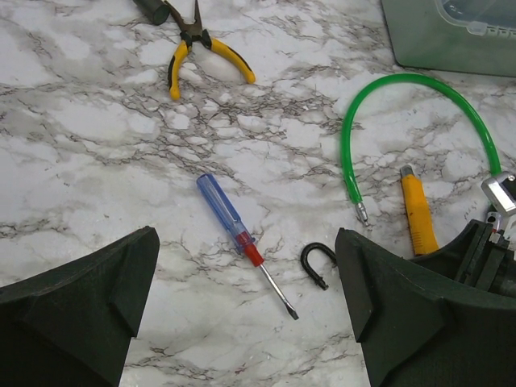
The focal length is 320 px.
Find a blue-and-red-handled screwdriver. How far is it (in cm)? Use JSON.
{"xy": [228, 217], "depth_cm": 35.3}
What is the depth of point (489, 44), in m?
0.448
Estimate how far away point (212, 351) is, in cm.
33.2
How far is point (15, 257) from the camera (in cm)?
30.8
